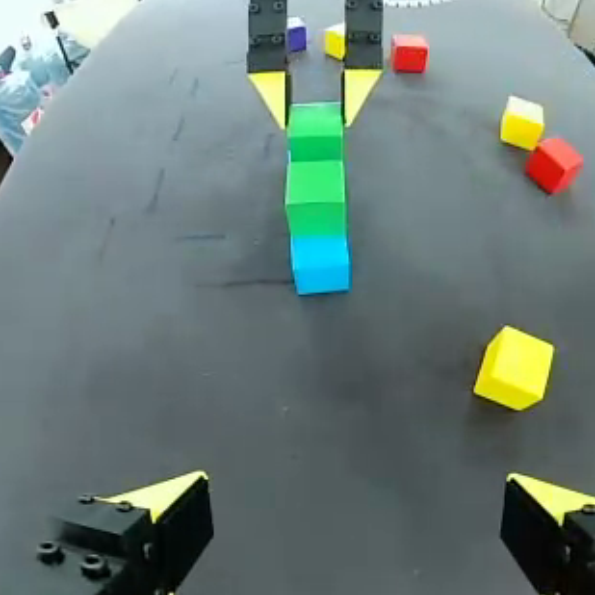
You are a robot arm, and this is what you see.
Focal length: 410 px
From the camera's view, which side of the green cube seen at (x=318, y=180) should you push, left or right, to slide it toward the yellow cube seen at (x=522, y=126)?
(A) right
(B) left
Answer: B
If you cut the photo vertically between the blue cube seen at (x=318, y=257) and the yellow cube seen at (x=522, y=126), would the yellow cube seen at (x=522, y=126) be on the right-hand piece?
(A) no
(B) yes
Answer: B
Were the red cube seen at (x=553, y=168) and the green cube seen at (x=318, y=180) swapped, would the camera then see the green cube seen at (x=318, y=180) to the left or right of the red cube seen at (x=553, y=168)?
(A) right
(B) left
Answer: A
